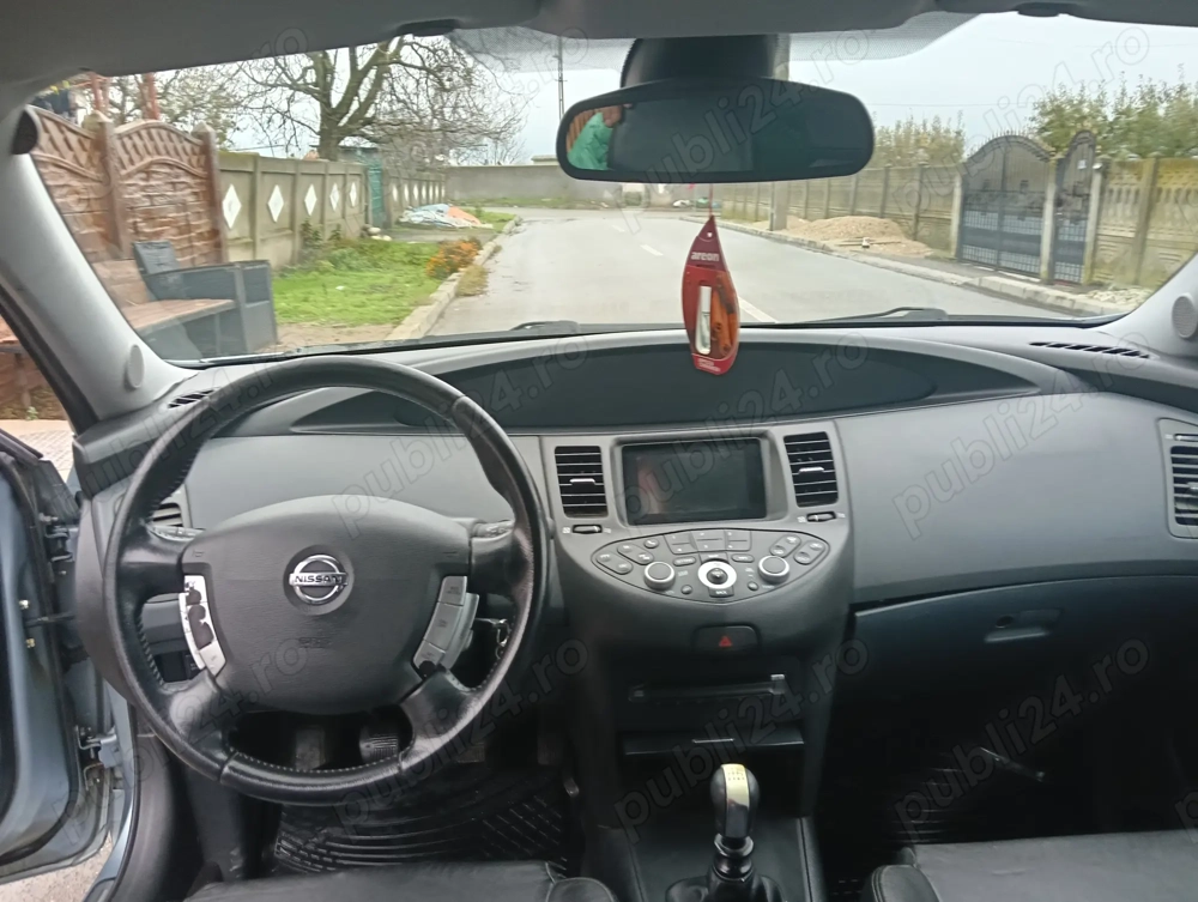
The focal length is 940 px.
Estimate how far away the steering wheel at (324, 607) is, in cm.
83.9
